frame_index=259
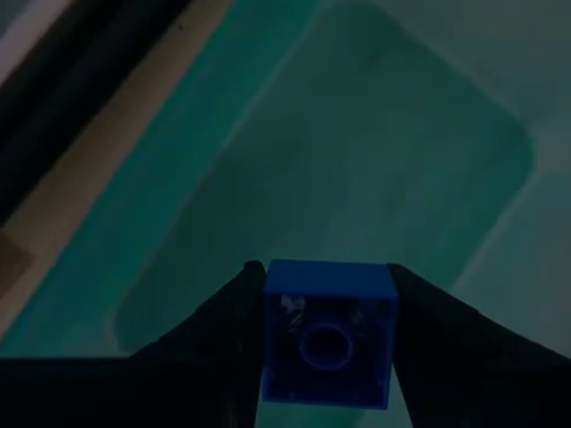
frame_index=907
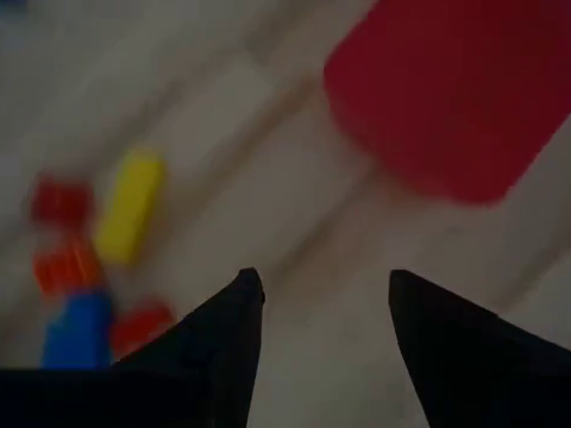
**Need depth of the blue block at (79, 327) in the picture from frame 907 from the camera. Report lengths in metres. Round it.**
0.25

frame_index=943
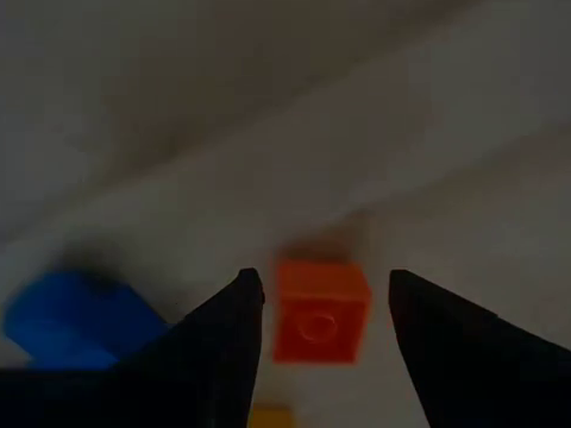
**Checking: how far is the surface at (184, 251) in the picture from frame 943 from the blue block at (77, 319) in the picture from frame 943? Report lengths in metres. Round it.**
0.04

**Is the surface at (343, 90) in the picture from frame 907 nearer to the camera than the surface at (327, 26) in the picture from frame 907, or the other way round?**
surface at (343, 90) in the picture from frame 907

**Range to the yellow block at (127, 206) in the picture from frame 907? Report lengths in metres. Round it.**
0.26

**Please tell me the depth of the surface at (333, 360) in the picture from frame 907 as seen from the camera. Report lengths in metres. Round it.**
0.27

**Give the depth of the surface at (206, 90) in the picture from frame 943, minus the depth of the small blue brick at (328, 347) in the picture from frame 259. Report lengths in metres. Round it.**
0.03

